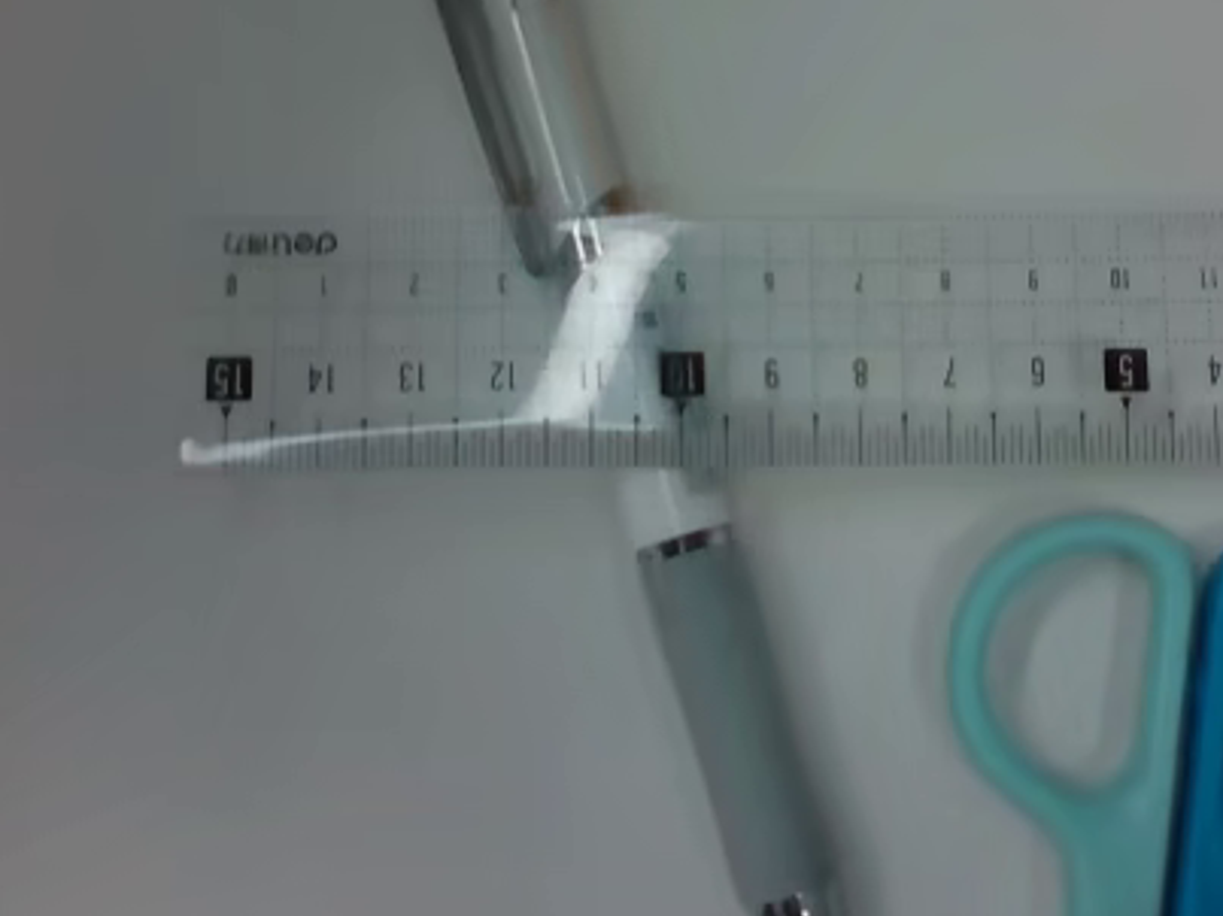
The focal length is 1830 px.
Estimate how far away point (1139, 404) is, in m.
0.210
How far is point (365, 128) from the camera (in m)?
0.221
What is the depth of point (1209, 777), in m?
0.201
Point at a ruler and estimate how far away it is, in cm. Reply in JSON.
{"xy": [1194, 338], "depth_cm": 21.1}
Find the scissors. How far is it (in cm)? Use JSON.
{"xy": [1172, 865], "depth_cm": 20.1}
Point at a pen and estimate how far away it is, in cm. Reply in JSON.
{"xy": [514, 31], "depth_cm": 21.4}
